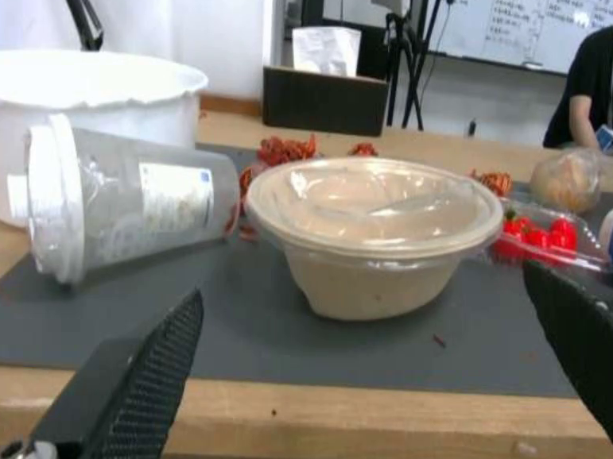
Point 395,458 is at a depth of 23.2 centimetres.
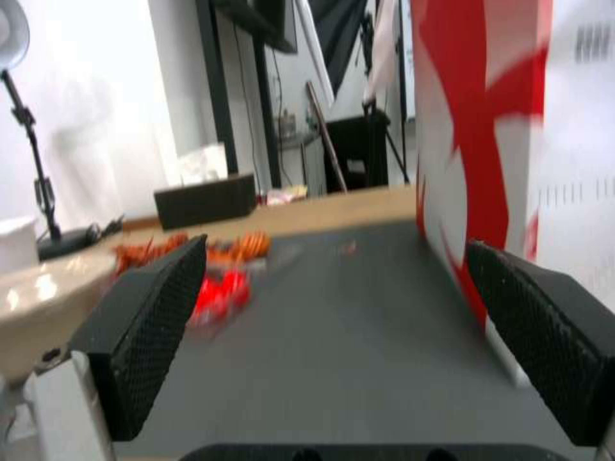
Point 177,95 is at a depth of 86.1 centimetres.
